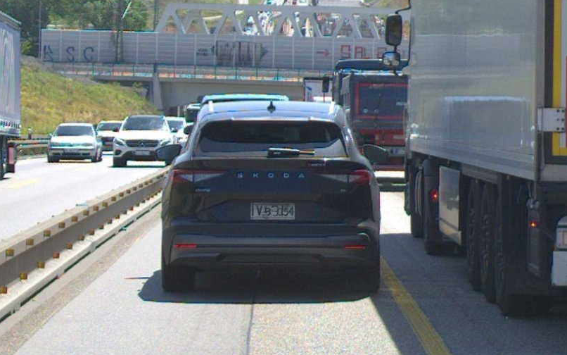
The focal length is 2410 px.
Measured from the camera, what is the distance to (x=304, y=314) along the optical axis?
1781 centimetres

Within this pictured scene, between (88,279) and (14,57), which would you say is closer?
(88,279)

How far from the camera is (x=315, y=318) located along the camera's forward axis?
17.6 m

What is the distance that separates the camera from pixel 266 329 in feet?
54.9

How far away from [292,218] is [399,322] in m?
1.93

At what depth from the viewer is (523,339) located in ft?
52.6

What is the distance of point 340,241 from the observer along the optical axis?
18838 millimetres

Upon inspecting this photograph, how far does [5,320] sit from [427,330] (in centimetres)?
289

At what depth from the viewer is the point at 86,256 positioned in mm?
22489

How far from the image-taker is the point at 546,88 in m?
15.4

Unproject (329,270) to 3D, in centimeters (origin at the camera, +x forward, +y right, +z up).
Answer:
(1925, 37, -73)

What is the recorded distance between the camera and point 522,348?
49.8ft

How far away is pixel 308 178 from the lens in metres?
18.9

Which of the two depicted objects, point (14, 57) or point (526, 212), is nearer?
point (526, 212)

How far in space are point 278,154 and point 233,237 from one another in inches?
29.2

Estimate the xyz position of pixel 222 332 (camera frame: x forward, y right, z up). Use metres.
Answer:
(16.17, -0.41, -1.03)

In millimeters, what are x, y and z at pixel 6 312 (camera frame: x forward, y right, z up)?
(16471, -1887, -911)

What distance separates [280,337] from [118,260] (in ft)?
26.8

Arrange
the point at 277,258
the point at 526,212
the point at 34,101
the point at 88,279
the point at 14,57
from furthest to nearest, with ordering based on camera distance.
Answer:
the point at 34,101 → the point at 14,57 → the point at 88,279 → the point at 277,258 → the point at 526,212

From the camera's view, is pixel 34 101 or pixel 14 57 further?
pixel 34 101

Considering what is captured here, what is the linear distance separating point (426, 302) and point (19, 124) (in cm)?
3640

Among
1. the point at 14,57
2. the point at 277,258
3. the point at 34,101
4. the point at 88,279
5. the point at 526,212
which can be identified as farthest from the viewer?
the point at 34,101

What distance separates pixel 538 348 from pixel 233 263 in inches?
168
